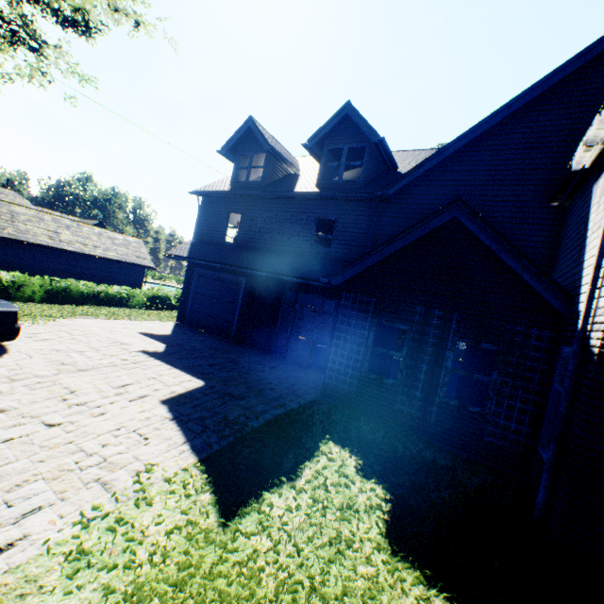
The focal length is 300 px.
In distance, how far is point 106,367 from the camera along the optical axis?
25.9 feet

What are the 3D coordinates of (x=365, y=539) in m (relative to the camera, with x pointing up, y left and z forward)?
(-3.18, -0.85, 4.05)

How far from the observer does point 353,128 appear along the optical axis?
478 inches

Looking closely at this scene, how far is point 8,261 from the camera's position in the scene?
741 inches

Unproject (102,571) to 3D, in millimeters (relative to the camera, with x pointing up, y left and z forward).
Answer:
(-2849, 2111, 3193)

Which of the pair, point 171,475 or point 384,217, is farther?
point 384,217

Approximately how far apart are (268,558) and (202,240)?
47.2 ft

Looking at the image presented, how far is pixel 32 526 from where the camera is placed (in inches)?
135

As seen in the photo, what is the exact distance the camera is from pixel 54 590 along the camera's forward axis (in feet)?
9.61

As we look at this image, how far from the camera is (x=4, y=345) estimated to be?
823 centimetres

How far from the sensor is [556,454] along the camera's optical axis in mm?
4762

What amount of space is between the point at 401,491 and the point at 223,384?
492cm

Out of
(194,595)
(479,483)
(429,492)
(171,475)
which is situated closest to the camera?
(194,595)

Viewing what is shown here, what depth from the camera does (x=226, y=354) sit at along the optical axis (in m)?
11.4

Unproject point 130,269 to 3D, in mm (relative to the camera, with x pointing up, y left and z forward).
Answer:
(2729, 14357, 25312)

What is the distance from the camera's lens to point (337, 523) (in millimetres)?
4180

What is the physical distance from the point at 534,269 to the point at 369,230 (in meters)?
5.88

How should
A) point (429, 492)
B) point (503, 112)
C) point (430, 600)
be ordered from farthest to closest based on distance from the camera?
point (503, 112), point (429, 492), point (430, 600)

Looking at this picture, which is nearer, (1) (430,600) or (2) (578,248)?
(1) (430,600)

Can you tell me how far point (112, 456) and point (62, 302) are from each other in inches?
726

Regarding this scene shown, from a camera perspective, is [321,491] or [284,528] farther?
[321,491]

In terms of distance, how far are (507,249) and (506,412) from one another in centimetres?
360

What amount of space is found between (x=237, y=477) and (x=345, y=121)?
13.0 m
